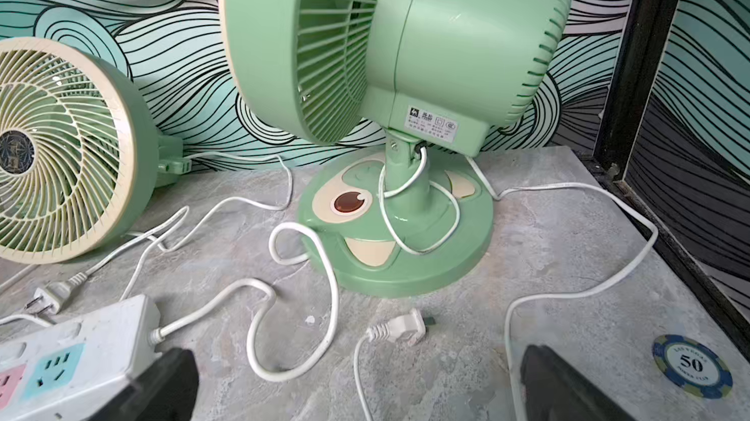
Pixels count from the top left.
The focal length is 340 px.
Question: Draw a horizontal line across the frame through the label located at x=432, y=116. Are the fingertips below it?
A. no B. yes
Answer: B. yes

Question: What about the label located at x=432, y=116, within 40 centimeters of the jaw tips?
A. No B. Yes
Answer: B. Yes

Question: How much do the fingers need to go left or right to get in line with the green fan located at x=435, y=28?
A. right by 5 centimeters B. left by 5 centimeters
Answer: A. right by 5 centimeters

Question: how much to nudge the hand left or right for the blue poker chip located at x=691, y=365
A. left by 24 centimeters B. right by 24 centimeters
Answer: B. right by 24 centimeters

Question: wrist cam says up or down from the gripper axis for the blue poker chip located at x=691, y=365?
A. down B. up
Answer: A. down

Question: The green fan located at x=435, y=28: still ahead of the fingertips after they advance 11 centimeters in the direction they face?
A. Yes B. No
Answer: A. Yes

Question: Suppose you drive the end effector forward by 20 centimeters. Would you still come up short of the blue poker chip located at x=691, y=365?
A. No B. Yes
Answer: A. No

